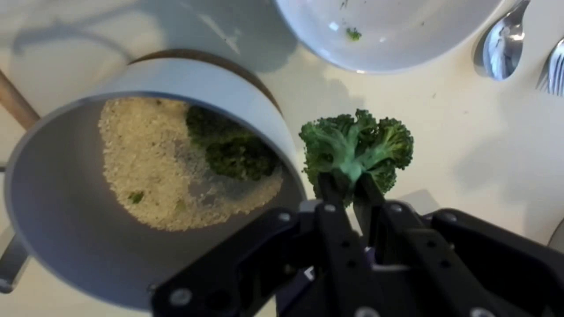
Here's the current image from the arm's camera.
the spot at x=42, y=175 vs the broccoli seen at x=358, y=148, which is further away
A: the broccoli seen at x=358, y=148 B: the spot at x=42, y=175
B

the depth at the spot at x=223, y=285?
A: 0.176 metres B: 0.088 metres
B

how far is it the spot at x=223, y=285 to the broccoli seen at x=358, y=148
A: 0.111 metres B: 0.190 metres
A

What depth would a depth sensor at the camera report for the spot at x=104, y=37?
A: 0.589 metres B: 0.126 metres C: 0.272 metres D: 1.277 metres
C

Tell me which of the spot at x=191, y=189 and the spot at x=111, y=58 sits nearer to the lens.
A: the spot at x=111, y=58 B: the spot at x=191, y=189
A

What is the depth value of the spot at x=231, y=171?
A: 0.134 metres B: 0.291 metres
B

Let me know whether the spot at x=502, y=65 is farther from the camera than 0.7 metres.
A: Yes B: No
B

